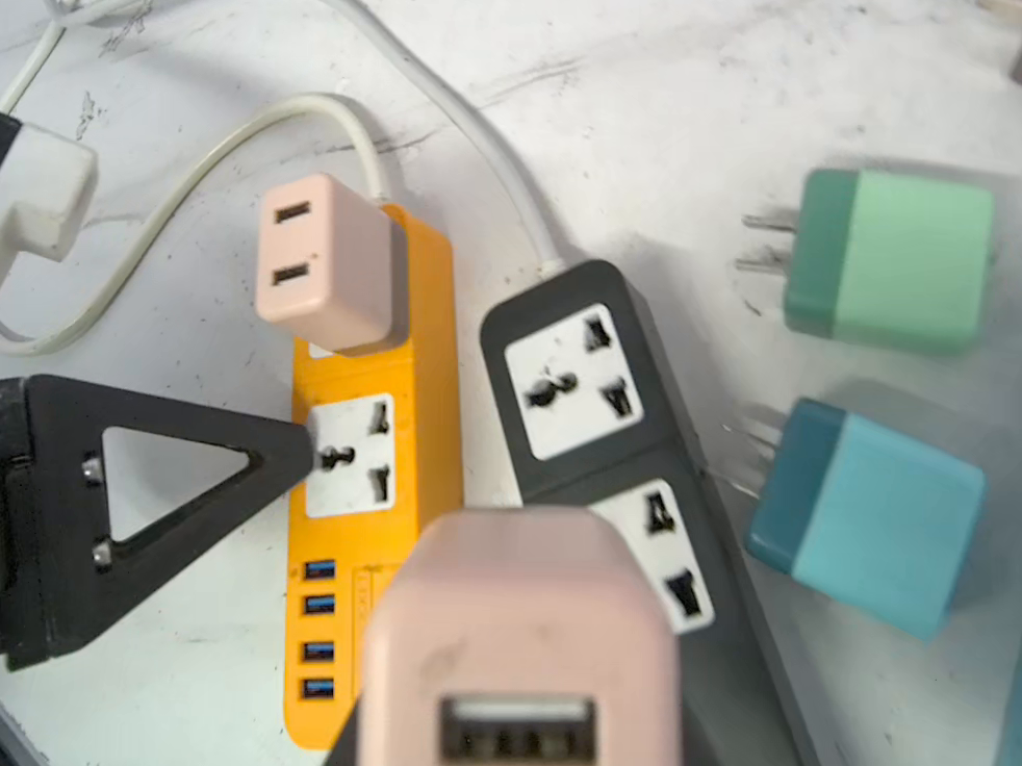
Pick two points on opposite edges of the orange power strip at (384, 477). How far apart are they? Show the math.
Actual size ≈ 5.0 cm
Edge pixels: (308, 476), (461, 480)
Size in pixels = √((461 - 308)² + (480 - 476)²) = 153 px
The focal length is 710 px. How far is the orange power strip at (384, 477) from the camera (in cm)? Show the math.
Distance = focal length × actual size / size in pixels = 710 × 5.0 / 153 = 23.2 cm
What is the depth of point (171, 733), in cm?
26.2
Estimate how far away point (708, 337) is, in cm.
22.1
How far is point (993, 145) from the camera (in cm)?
20.3
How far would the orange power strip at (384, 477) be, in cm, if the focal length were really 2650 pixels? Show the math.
Distance = focal length × actual size / size in pixels = 2650 × 5.0 / 153 = 86.6 cm
